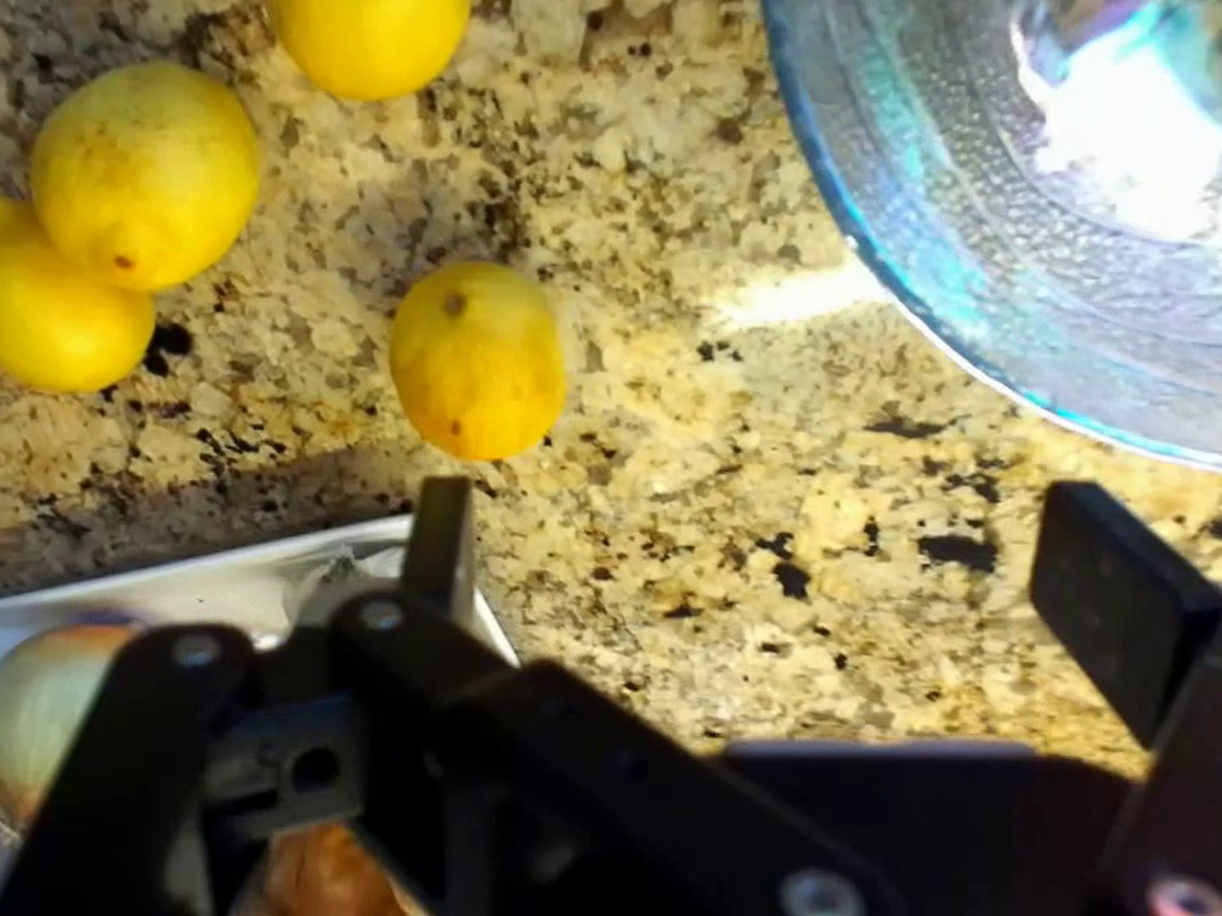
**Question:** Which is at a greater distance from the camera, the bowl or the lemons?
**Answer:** the lemons

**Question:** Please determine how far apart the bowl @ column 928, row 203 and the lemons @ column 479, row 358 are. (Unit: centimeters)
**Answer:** ~13.8 cm

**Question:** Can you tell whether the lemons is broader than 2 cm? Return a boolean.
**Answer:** true

